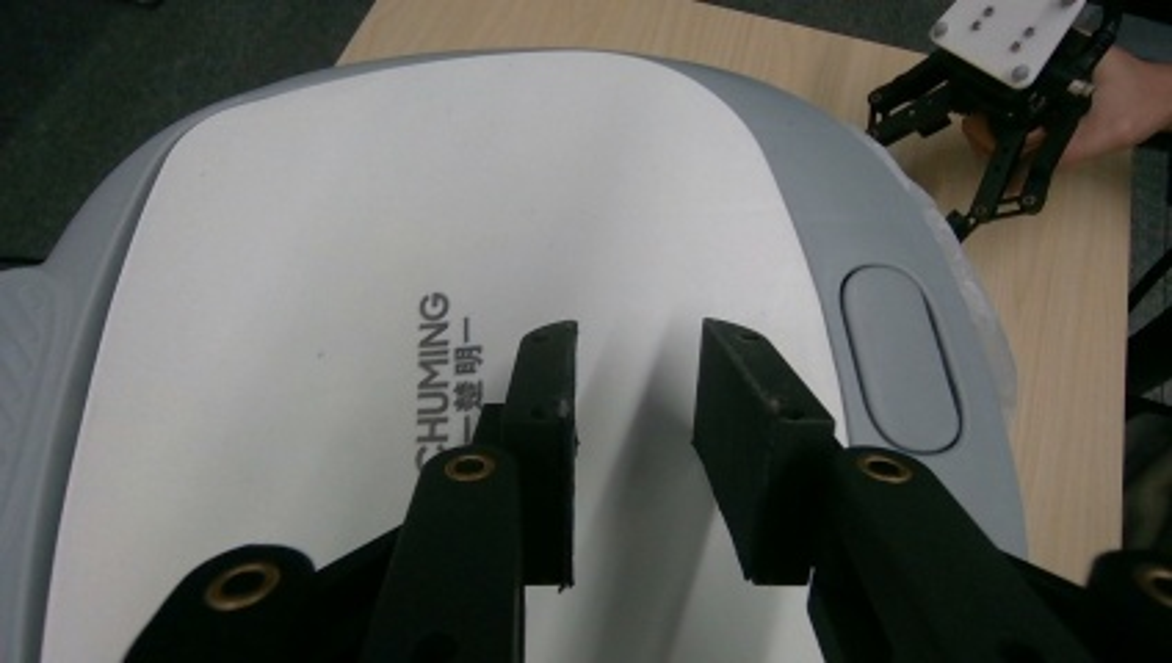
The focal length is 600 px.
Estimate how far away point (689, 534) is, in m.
0.095
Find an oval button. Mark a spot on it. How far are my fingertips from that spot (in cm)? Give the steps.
Where the fingertips would meet: pixel (637, 371), depth: about 11.4 cm
Oval button: pixel (896, 349), depth: about 12.5 cm
Ahead = object depth - fingertip depth = 12.5 - 11.4 = 1.1 cm
Right of the fingertips: about 5.5 cm
Down from the fingertips: about -0.4 cm
Distance = sqrt(ahead^2 + right^2 + down^2) = sqrt(1.1^2 + 5.5^2 + (-0.4)^2) = 5.6 cm
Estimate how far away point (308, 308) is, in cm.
13.0
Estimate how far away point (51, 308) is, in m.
0.127
